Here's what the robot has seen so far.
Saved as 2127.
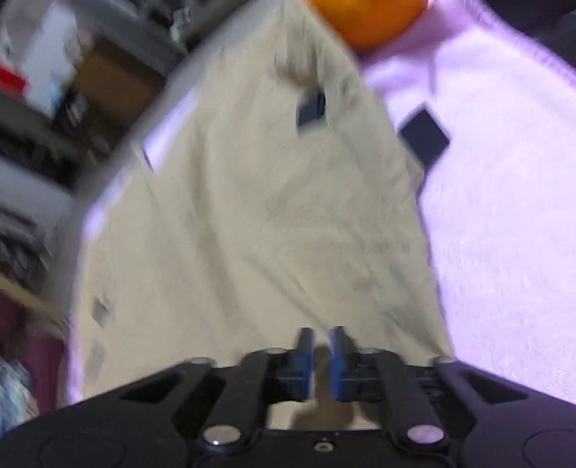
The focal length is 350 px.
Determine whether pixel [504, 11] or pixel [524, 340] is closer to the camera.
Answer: pixel [524, 340]
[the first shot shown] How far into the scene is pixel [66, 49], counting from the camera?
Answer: around 1.73 m
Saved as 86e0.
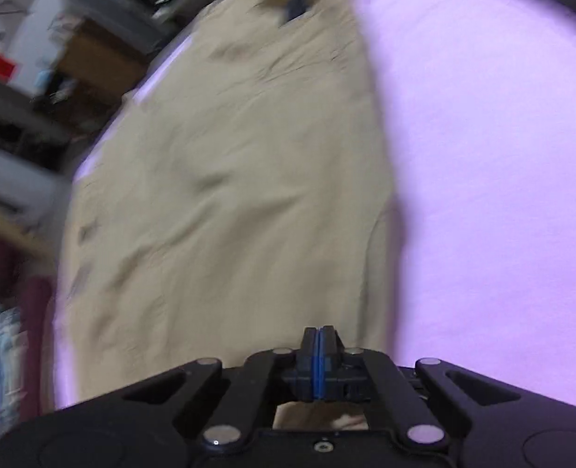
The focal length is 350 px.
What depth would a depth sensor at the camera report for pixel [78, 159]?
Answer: around 2.95 m
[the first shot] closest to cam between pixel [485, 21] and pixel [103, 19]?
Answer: pixel [485, 21]
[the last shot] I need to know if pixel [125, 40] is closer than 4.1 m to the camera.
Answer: yes
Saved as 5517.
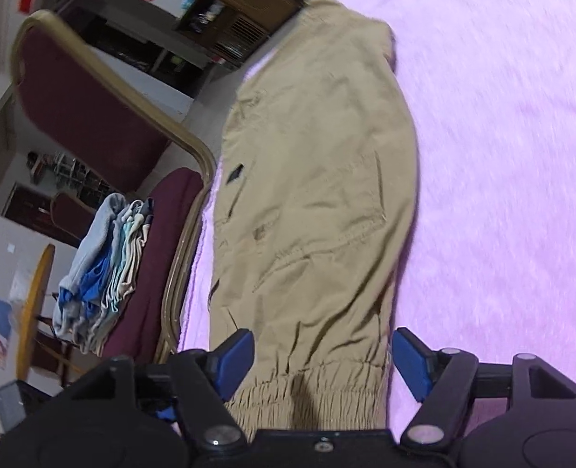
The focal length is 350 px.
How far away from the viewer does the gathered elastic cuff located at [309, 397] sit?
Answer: around 0.19 m
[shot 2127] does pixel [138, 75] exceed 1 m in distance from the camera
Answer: yes
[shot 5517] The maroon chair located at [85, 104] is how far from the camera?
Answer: around 0.57 m
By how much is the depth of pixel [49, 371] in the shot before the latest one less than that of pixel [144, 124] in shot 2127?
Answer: 1.66 m
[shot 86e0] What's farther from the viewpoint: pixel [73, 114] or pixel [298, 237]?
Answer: pixel [73, 114]
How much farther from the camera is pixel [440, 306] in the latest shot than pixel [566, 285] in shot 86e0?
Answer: 0.06 m
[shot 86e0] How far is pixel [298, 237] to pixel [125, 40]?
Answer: around 2.46 m
